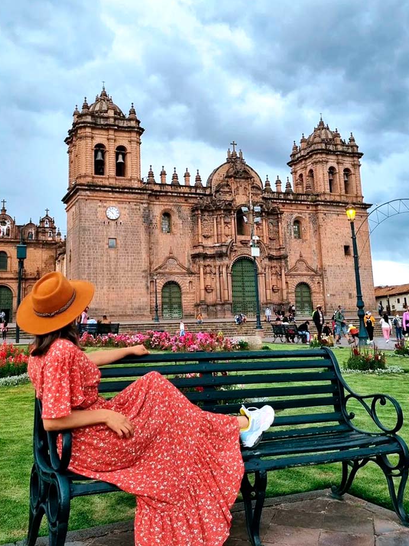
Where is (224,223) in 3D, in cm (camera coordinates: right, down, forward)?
(140, -352, 3175)

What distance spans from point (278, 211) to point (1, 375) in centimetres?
2683

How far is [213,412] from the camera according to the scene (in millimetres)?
3293

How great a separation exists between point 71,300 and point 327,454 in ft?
6.01

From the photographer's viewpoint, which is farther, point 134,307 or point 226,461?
point 134,307

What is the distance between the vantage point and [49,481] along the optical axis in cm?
237

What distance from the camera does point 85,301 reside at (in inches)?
104

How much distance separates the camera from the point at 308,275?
33619 mm

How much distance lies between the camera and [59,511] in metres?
2.12

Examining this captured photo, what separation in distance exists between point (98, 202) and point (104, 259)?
3.66 meters

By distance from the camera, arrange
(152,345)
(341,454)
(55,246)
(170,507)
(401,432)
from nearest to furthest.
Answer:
1. (170,507)
2. (341,454)
3. (401,432)
4. (152,345)
5. (55,246)

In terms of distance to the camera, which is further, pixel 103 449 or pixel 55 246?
pixel 55 246

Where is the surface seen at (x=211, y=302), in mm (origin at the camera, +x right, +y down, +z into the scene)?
(502, 2016, 30472)

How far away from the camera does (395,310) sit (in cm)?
5411

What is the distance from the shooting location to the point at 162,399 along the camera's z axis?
2.55 meters

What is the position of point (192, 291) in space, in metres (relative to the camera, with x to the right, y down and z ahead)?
(-0.83, 1.30, 30.66)

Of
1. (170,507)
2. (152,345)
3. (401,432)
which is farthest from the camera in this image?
(152,345)

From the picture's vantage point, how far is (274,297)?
32.2 meters

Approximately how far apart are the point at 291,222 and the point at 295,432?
32027 mm

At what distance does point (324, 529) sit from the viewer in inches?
110

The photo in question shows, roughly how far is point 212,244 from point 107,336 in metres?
16.3

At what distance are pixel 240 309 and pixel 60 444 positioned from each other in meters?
29.1

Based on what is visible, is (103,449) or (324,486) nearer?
(103,449)
